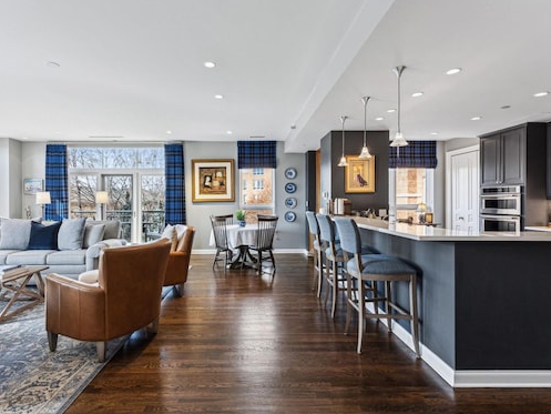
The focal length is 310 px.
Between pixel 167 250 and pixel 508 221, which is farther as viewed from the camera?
pixel 508 221

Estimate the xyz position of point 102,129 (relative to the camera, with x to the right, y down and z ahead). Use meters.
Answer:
(-3.24, -1.45, 5.62)

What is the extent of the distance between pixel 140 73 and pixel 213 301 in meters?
2.69

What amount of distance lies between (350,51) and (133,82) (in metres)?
2.46

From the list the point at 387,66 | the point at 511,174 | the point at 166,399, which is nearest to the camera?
the point at 166,399

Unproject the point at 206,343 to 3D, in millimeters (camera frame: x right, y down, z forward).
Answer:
(-592, 1160, 2634)

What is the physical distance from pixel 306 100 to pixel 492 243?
109 inches

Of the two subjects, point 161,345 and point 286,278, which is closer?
point 161,345

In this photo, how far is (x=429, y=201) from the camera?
6963 mm

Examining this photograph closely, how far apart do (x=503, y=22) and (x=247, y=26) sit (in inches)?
65.9

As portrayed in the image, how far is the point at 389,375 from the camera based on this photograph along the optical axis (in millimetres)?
2229

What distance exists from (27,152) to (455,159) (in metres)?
9.22

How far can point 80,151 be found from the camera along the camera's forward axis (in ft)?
22.5

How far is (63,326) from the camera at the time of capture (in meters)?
2.30

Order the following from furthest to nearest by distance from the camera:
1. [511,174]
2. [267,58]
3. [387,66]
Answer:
1. [511,174]
2. [267,58]
3. [387,66]

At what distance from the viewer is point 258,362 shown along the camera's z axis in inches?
92.6

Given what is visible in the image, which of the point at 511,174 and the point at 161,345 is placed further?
the point at 511,174

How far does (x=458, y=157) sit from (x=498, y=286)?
5134mm

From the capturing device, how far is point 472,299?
7.13 feet

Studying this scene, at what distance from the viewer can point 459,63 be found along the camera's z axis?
2.56m

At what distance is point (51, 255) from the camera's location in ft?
13.6

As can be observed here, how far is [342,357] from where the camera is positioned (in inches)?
96.3

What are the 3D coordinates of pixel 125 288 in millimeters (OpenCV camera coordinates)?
(-1148, 618, 2321)
